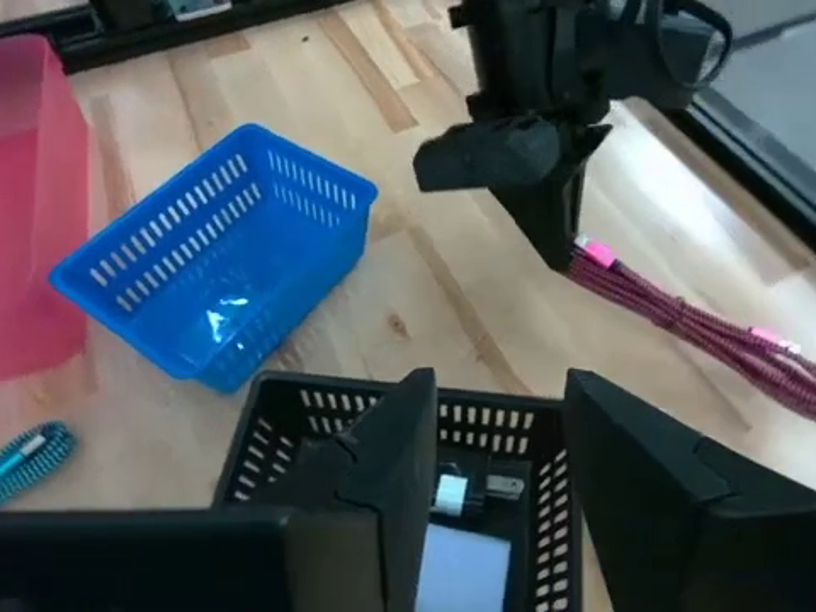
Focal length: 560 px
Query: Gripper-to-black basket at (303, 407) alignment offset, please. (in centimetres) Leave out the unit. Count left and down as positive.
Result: 8.8, 9.1
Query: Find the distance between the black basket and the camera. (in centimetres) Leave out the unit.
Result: 27.6
